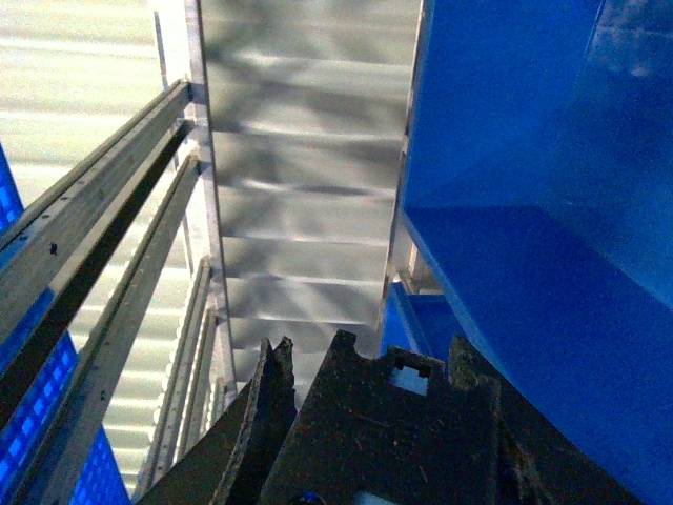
> What is the depth value of pixel (443, 277) in mm?
about 410mm
> What is the depth value of pixel (278, 475) in mm?
about 65mm
> What is the depth value of pixel (393, 478) in mm?
about 64mm
> What is the depth value of pixel (446, 276) in mm?
about 406mm
> What is the depth value of pixel (437, 180) in mm?
about 514mm
> What is the depth value of pixel (435, 142) in mm?
about 490mm
> camera to pixel (227, 420) distance pls
I need it in mm.
about 67mm
